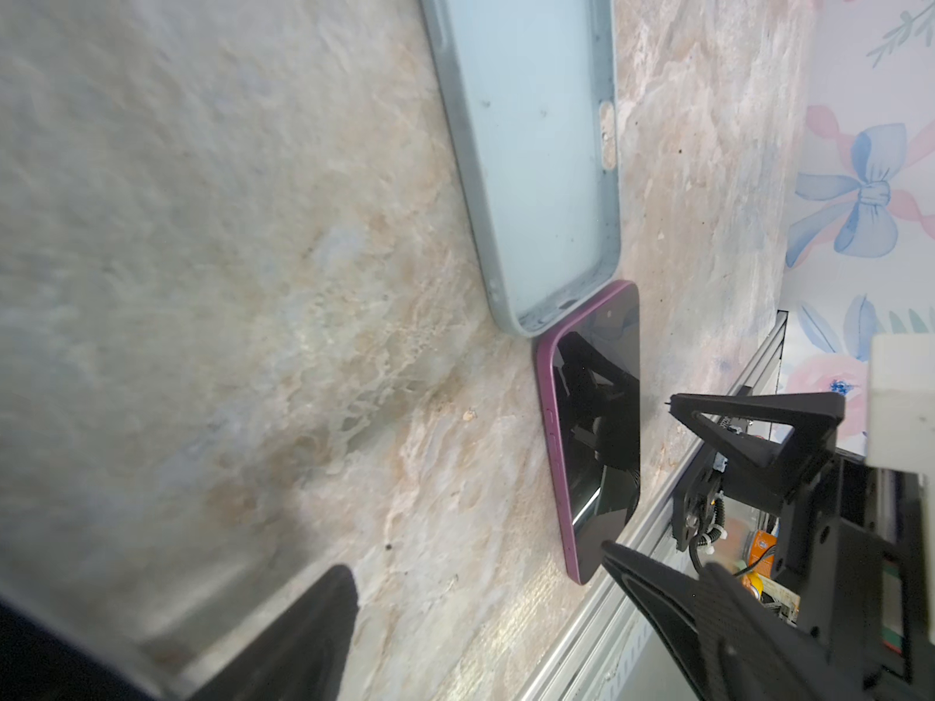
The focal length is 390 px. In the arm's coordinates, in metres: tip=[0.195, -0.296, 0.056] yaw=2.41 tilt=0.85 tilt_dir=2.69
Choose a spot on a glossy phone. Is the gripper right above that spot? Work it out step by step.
Glossy phone: pixel (588, 354)
Spot straight below the gripper: (412, 503)
Offset right in the image ≈ 0.085 m
Offset up in the image ≈ 0.031 m
Image right, in the arm's axes = (cos(yaw), sin(yaw)) = (cos(2.41), sin(2.41)) = (-0.744, 0.668)
Image up, in the arm's axes = (-sin(yaw), cos(yaw)) = (-0.668, -0.744)
Move = offset right · image right + offset up · image up = 0.085 · (-0.744, 0.668) + 0.031 · (-0.668, -0.744) = (-0.084, 0.034) m
Target = tip + move = (0.195, -0.296) + (-0.084, 0.034) = (0.111, -0.262) m
Distance to move = √((-0.084)² + 0.034²) = 0.091 m
Lined up (within 0.02 m)? 0.091 ≥ 0.02, so no
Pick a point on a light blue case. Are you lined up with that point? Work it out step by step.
Light blue case: pixel (522, 56)
Spot straight below the gripper: (412, 503)
Offset right in the image ≈ 0.049 m
Offset up in the image ≈ 0.128 m
Image right, in the arm's axes = (cos(yaw), sin(yaw)) = (cos(2.41), sin(2.41)) = (-0.744, 0.668)
Image up, in the arm's axes = (-sin(yaw), cos(yaw)) = (-0.668, -0.744)
Move = offset right · image right + offset up · image up = 0.049 · (-0.744, 0.668) + 0.128 · (-0.668, -0.744) = (-0.122, -0.062) m
Target = tip + move = (0.195, -0.296) + (-0.122, -0.062) = (0.073, -0.358) m
Distance to move = √((-0.122)² + (-0.062)²) = 0.137 m
Lined up (within 0.02 m)? 0.137 ≥ 0.02, so no
